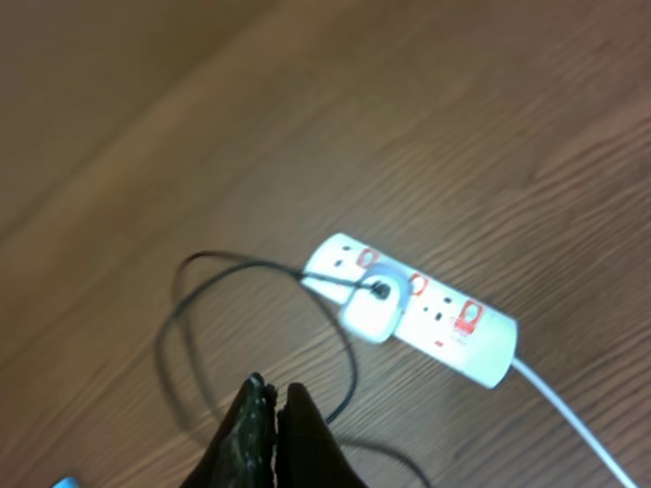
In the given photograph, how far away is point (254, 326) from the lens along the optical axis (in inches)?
19.24

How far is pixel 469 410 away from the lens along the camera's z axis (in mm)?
427

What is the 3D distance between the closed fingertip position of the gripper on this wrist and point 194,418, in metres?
0.44

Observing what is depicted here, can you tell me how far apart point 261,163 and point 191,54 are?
176 millimetres

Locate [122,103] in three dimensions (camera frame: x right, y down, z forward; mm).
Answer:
(-263, -182, 546)

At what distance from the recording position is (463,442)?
0.42 m

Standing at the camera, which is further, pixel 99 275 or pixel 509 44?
pixel 99 275

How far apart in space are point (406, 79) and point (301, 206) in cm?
18.7

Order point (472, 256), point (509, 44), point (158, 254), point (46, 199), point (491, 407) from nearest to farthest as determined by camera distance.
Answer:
point (491, 407)
point (472, 256)
point (509, 44)
point (158, 254)
point (46, 199)

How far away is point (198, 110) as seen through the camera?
1.842 ft

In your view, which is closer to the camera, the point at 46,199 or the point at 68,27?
the point at 68,27

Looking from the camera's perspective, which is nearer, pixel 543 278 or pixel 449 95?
pixel 543 278

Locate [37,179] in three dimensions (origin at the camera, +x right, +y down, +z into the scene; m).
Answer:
(-0.389, -0.087, 0.557)

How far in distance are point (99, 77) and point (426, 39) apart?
38.5 cm

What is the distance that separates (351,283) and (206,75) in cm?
34.4

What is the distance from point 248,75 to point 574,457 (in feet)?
1.75

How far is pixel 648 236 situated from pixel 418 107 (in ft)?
0.82

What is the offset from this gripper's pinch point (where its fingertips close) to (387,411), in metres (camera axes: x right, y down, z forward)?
(0.069, 0.131, 0.348)

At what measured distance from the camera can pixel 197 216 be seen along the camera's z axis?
0.53 m

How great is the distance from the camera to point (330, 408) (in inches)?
17.89

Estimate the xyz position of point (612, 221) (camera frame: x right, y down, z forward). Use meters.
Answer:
(0.266, -0.021, 0.436)

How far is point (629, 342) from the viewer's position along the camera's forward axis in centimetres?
41.3

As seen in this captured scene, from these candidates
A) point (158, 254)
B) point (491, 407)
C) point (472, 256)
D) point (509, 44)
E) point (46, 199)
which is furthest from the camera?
point (46, 199)

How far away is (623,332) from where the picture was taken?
0.41m

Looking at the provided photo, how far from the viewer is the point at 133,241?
0.55m

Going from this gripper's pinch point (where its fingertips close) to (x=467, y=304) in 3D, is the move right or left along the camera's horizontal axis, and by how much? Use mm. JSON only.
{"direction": "right", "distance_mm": 141}

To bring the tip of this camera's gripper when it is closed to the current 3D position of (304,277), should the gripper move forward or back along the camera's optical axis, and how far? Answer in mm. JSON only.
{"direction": "forward", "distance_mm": 390}
